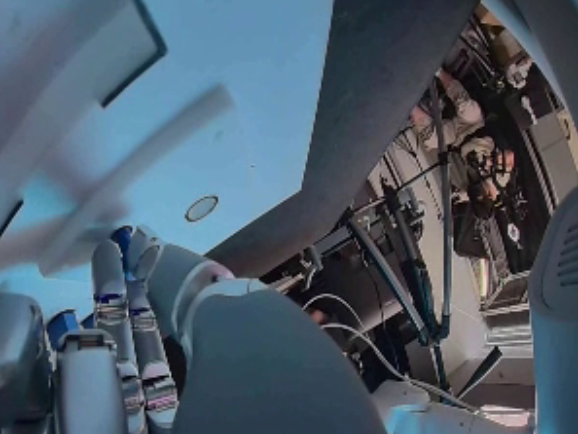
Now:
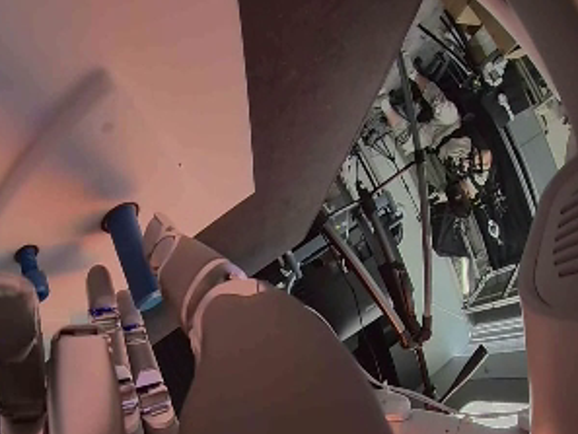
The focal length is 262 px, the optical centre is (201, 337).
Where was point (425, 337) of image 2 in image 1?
[443, 335]
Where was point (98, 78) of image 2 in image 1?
[218, 92]
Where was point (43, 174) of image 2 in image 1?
[157, 164]
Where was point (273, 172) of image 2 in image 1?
[318, 173]
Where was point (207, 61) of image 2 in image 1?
[293, 86]
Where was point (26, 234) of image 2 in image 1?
[130, 215]
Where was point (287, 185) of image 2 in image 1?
[326, 185]
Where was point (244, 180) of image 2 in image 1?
[296, 180]
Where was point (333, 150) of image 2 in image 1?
[369, 155]
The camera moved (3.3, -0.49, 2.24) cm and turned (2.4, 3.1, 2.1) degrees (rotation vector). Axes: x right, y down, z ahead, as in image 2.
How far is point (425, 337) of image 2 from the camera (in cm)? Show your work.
Match in image 1: (443, 335)
Lens distortion: too large to triangulate
Estimated depth ~ 53.1 cm
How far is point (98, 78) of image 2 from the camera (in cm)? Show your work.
Match in image 1: (218, 92)
Lens distortion: too large to triangulate
Estimated depth ~ 6.6 cm
